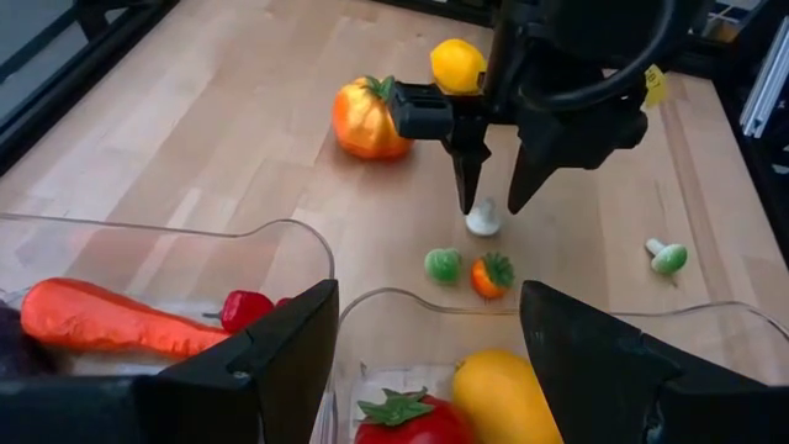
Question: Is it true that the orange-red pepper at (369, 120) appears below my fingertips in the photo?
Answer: No.

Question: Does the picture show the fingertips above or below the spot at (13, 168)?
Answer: The fingertips appear below the spot at (13, 168) in the picture.

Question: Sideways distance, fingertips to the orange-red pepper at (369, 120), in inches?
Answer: 1.4 in left.

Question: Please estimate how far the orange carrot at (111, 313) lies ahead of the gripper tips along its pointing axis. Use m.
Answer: 0.117 m forward.

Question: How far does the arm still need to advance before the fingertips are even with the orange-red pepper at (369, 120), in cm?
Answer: 25.8 cm from the fingertips.

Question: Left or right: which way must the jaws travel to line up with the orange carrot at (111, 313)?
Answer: Looks like left.

